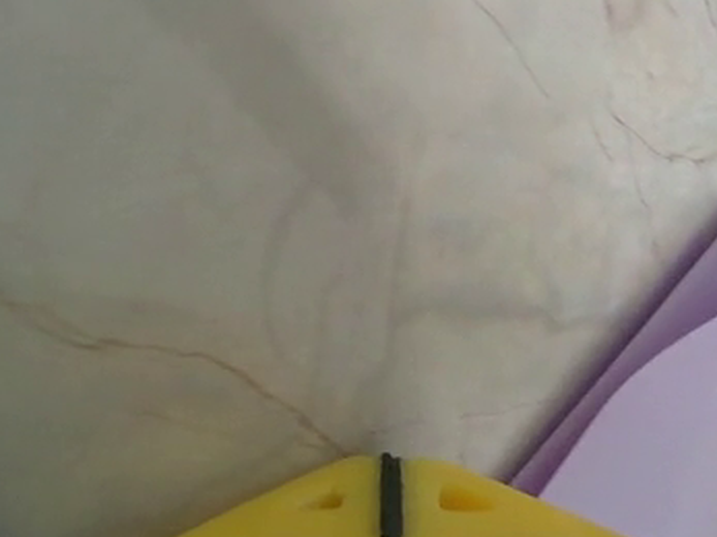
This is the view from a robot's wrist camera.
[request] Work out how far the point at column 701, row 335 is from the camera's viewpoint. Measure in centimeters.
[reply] I'd say 14.3 centimeters.
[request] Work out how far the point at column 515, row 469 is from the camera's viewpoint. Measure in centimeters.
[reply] I'd say 11.5 centimeters.
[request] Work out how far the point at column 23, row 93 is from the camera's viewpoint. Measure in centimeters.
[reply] I'd say 6.2 centimeters.
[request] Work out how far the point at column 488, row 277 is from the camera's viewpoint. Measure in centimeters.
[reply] I'd say 10.2 centimeters.
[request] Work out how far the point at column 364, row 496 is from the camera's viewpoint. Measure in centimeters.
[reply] I'd say 8.2 centimeters.
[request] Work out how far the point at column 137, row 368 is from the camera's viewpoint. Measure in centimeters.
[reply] I'd say 7.4 centimeters.
